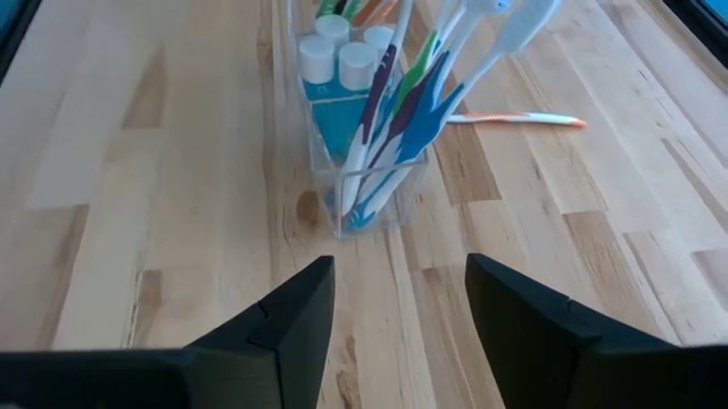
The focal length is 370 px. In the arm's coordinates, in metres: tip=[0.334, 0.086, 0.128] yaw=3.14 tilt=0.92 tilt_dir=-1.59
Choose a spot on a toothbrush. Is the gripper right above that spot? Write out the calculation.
Toothbrush: pixel (362, 136)
Going straight down, the gripper lands at: (384, 353)
Gap right in the picture: about -0.015 m
Gap up in the picture: about 0.114 m
Picture right, in the arm's axes = (cos(yaw), sin(yaw)) = (cos(3.14), sin(3.14)) = (-1.000, 0.002)
Picture up, in the arm's axes = (-sin(yaw), cos(yaw)) = (-0.002, -1.000)
Move = gap right * picture right + gap up * picture up = -0.015 * (-1.000, 0.002) + 0.114 * (-0.002, -1.000) = (0.015, -0.114) m
New position = tip + move = (0.334, 0.086) + (0.015, -0.114) = (0.349, -0.028) m
Distance to move = sqrt(0.015^2 + (-0.114)^2) = 0.115 m
Lined up (within 0.02 m)? 0.115 >= 0.02, so no
